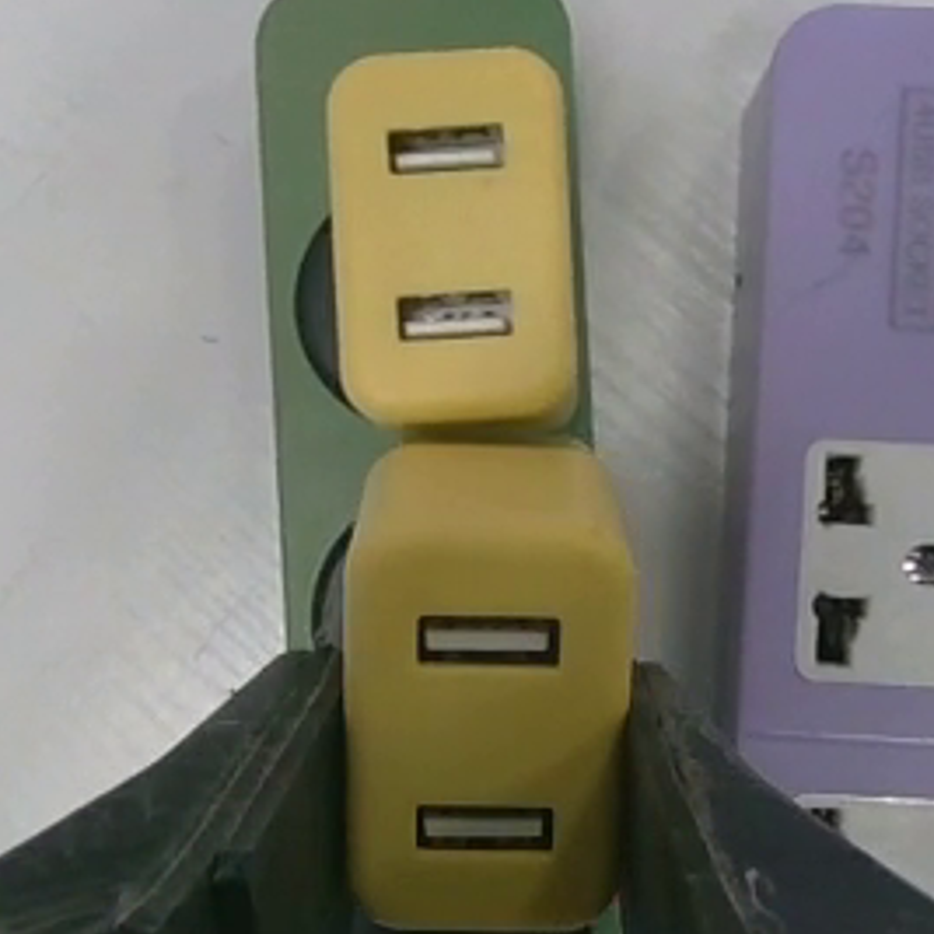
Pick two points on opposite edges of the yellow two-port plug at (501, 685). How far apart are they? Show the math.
True size ≈ 2.5 cm
Endpoints: (348, 685), (627, 685)
Size in the image = 627 − 348 = 279 px
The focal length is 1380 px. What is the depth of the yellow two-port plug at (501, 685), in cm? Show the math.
Depth = focal length × true size ÷ size in the image = 1380 × 2.5 ÷ 279 = 12.4 cm
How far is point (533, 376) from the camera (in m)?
0.146
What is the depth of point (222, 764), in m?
0.106
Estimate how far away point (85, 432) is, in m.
0.223
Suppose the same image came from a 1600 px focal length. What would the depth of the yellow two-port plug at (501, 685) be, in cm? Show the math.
Depth = focal length × true size ÷ size in the image = 1600 × 2.5 ÷ 279 = 14.3 cm
